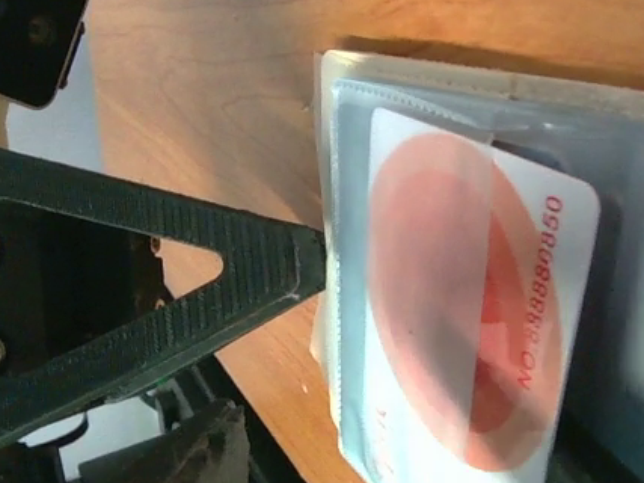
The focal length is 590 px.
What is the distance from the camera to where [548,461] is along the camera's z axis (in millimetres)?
80

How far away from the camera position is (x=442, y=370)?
0.325 ft

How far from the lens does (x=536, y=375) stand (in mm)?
79

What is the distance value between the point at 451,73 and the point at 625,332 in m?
0.055

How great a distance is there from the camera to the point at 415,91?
0.097 meters

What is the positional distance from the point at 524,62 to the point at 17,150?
510 millimetres

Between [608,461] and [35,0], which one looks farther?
[35,0]

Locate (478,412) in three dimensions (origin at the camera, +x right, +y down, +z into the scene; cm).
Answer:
(2.5, 2.7, 9.1)

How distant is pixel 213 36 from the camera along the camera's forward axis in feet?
0.701

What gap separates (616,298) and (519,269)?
0.013 m

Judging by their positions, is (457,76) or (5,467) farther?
(5,467)

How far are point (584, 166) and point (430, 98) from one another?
1.13 inches

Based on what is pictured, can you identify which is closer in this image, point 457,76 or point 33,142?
point 457,76

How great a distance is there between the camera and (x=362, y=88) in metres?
0.107

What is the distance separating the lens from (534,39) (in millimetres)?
88

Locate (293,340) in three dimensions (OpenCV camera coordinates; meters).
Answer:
(-0.009, 0.033, 0.200)

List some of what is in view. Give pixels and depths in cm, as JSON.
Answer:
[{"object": "red-and-white card", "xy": [468, 322], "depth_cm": 9.1}]

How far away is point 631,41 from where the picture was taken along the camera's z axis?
0.243ft
